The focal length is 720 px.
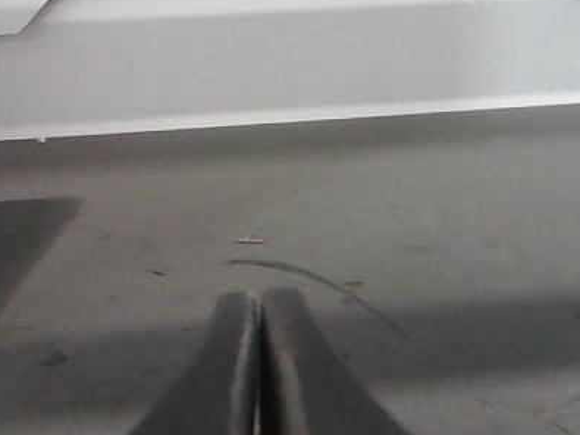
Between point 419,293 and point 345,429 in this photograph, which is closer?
point 345,429

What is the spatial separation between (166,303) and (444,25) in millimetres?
561

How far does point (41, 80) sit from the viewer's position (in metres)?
0.812

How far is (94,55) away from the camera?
0.810m

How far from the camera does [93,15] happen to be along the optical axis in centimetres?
79.2

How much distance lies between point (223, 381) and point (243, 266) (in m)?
0.420

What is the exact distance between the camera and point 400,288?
1.550 ft

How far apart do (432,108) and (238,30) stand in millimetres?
264

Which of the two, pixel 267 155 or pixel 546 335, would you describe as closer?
pixel 546 335

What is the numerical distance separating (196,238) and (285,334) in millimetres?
459

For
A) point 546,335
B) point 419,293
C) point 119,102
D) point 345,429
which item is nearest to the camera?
point 345,429

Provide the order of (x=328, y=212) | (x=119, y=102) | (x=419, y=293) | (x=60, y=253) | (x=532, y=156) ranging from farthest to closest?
(x=119, y=102)
(x=532, y=156)
(x=328, y=212)
(x=60, y=253)
(x=419, y=293)

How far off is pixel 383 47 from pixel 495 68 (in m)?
0.147

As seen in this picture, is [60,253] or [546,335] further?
[60,253]

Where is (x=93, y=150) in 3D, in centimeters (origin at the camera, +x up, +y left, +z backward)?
(7.4, 22.0, -79.1)

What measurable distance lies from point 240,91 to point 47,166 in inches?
9.69

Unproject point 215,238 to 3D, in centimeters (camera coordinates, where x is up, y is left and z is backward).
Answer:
(-1.7, 5.8, -55.2)

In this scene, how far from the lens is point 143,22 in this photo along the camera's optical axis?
804 mm

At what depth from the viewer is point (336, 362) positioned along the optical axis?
0.301 feet

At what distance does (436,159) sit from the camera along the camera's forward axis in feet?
2.400

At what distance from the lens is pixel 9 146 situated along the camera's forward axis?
81.7cm

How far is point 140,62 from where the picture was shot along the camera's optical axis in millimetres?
822

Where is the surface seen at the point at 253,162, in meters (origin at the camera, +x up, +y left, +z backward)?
(0.056, 0.038, -0.734)
